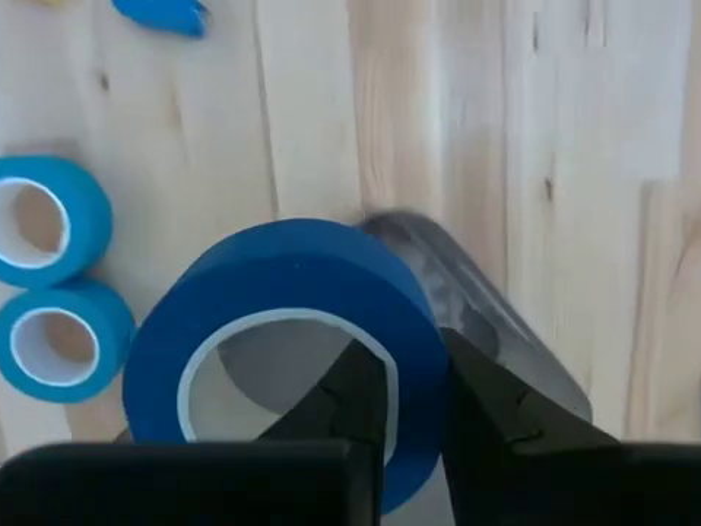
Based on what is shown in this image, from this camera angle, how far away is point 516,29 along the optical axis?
23.7cm

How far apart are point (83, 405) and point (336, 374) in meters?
0.25

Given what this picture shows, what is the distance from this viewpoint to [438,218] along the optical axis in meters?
0.26

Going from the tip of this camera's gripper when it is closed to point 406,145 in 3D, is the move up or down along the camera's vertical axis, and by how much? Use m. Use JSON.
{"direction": "up", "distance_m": 0.081}

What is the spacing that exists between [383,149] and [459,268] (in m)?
0.08

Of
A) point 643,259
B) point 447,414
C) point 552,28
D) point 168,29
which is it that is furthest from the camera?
point 643,259

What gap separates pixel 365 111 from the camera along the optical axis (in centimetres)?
24.3

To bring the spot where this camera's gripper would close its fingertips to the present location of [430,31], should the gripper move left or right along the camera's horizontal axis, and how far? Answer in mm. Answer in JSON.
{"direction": "right", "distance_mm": 25}

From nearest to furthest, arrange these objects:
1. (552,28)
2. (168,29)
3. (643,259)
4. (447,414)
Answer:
(447,414) → (168,29) → (552,28) → (643,259)

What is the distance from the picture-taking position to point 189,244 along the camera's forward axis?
10.03 inches

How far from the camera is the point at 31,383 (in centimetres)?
24.1

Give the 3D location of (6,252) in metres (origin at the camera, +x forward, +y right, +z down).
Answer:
(0.228, -0.161, -0.005)

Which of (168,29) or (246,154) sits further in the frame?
(246,154)

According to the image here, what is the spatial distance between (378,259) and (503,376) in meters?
0.03

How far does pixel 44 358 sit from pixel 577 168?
0.964ft

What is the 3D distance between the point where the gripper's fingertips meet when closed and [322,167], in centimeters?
15.9

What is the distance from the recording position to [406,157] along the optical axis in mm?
249

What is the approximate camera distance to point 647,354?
280mm

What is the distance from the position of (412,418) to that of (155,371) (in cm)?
5.0

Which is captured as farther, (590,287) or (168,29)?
(590,287)

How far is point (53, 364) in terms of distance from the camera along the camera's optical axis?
0.803 ft

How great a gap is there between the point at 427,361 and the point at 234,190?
0.19 metres

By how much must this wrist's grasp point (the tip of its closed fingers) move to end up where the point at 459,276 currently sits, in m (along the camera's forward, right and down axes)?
(0.155, 0.046, -0.012)

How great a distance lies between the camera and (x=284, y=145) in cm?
24.5

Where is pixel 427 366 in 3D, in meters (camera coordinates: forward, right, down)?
(0.086, 0.014, 0.019)

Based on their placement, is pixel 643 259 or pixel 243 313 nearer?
pixel 243 313

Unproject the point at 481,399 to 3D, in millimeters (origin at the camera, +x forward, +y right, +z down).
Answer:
(69, 19, 20)
